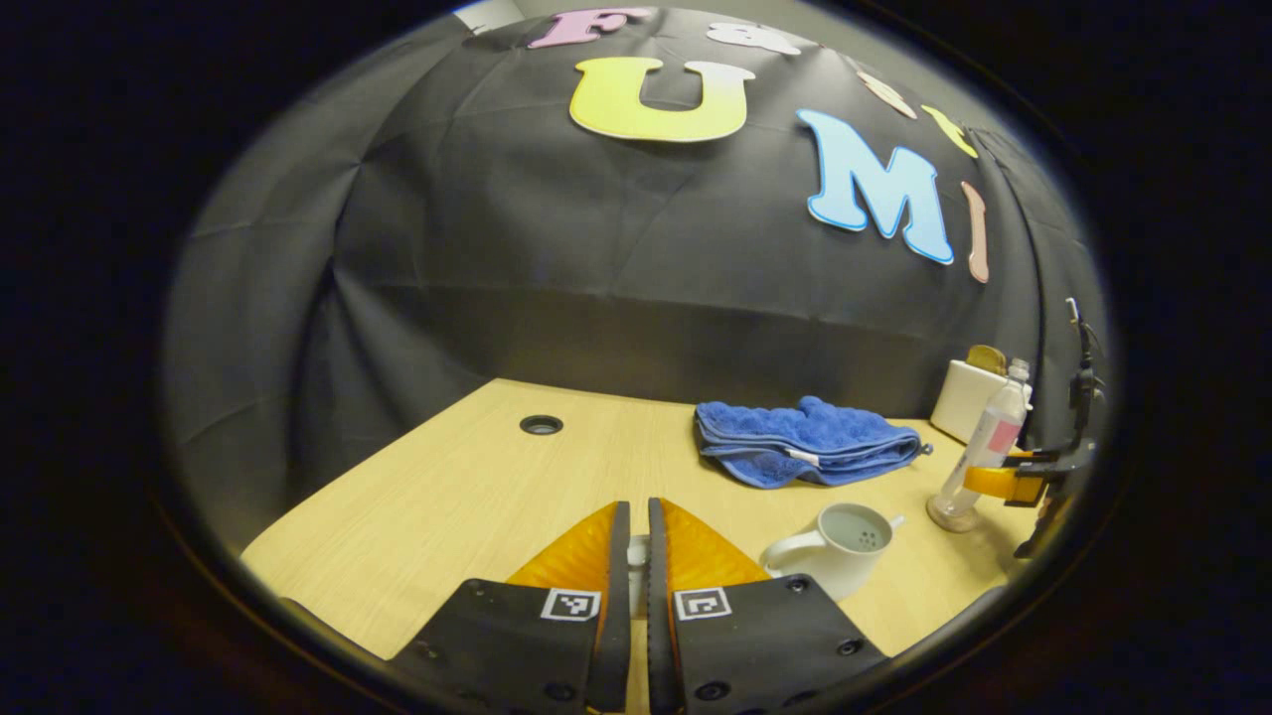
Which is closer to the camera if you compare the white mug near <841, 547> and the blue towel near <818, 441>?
the white mug
